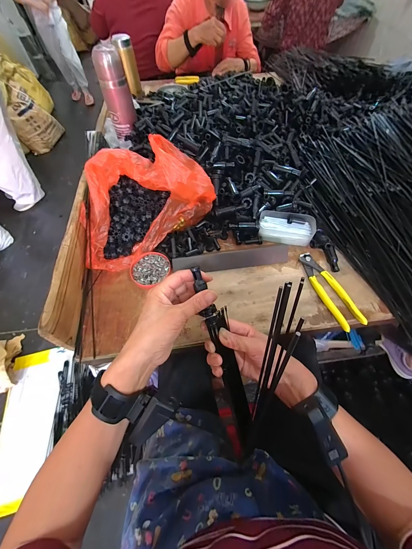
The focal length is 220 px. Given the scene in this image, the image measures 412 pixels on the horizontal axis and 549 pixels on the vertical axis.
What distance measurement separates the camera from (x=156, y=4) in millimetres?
1270

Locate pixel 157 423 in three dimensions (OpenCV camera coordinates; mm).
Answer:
(-56, 174, 260)

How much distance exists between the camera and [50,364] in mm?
1161

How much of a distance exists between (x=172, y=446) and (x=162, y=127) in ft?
2.304

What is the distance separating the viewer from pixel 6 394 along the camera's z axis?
1046mm

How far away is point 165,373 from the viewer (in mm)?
481

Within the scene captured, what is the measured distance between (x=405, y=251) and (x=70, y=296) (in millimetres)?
623

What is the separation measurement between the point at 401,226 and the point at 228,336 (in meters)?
0.433

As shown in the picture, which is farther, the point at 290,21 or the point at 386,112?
the point at 290,21

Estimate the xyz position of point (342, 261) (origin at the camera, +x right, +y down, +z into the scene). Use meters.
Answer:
(0.298, -0.028, 0.485)

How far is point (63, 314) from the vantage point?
355mm

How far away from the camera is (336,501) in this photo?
0.341 m

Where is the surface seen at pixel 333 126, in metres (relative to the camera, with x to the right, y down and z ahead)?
(0.343, -0.399, 0.597)

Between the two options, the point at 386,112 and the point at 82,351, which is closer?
the point at 82,351

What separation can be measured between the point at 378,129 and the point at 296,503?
0.785 m

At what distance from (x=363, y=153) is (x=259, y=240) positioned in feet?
1.097

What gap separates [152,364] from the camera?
0.868 ft

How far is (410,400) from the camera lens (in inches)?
33.14

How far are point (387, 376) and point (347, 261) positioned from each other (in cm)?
75.1

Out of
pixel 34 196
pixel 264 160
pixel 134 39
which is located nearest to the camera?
pixel 264 160

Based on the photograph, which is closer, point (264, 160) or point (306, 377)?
point (306, 377)

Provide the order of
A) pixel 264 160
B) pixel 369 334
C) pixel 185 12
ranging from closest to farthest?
pixel 264 160 → pixel 369 334 → pixel 185 12

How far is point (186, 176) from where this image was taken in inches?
15.70
